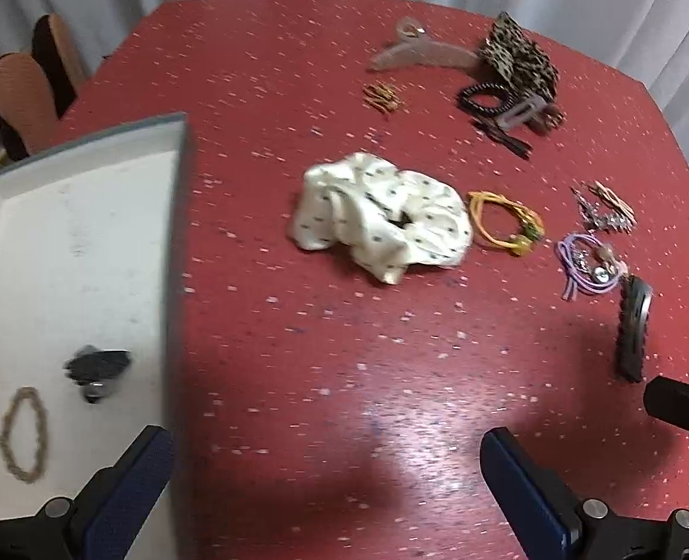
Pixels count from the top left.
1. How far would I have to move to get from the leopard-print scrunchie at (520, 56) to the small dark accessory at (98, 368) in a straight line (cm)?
43.7 centimeters.
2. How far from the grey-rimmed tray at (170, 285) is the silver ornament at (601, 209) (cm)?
33.4 centimeters.
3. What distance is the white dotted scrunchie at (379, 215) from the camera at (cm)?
18.2 centimeters.
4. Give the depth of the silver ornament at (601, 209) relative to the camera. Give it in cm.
26.4 centimeters.
